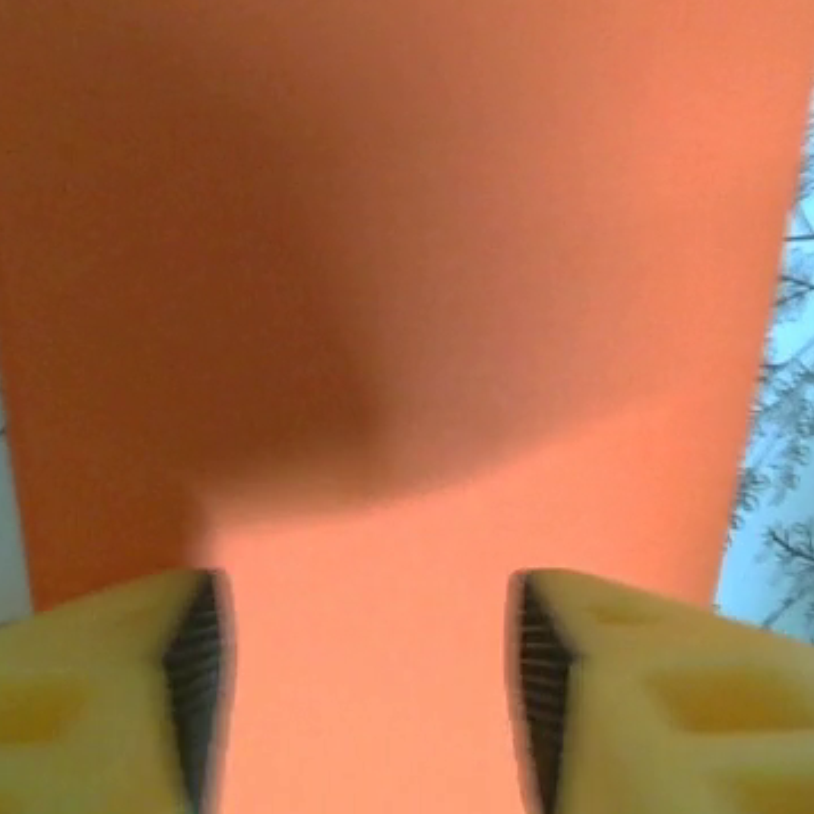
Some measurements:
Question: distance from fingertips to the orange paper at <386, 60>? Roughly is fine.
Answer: 2 inches

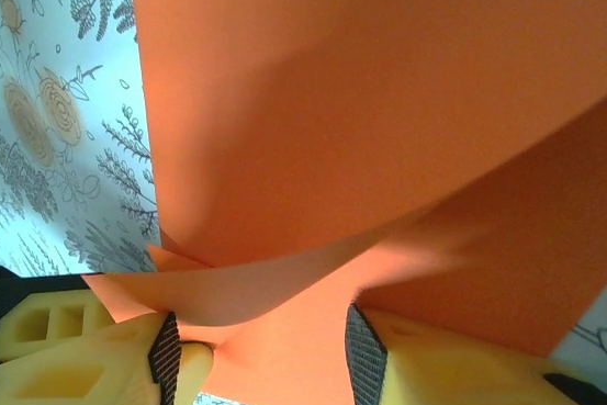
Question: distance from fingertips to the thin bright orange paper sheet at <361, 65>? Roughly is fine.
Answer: 2 inches

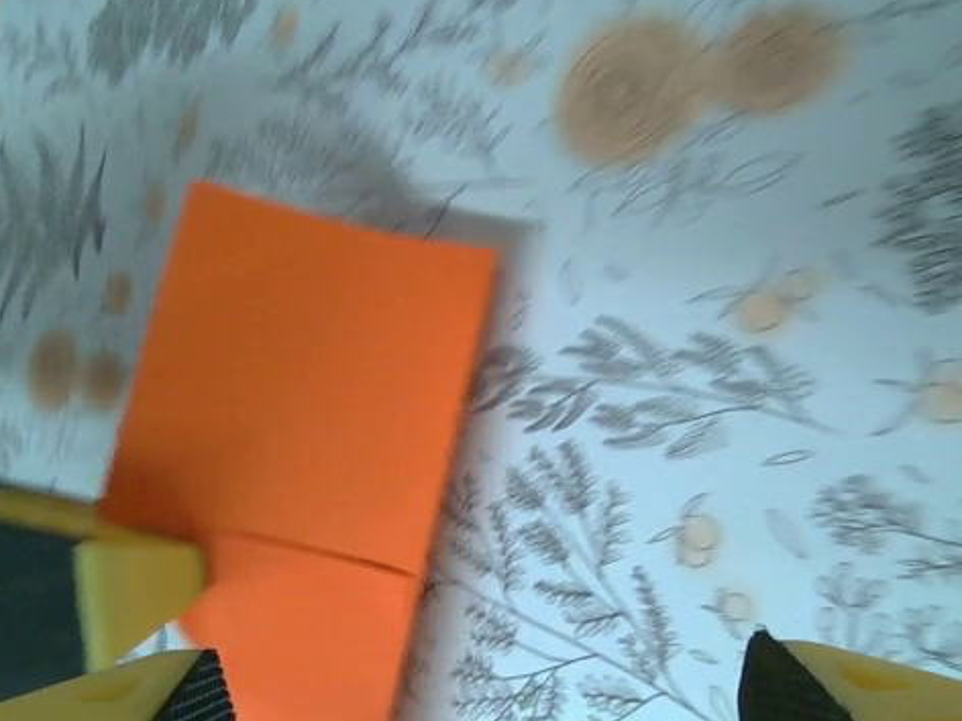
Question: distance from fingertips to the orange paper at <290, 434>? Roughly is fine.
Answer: 6 inches

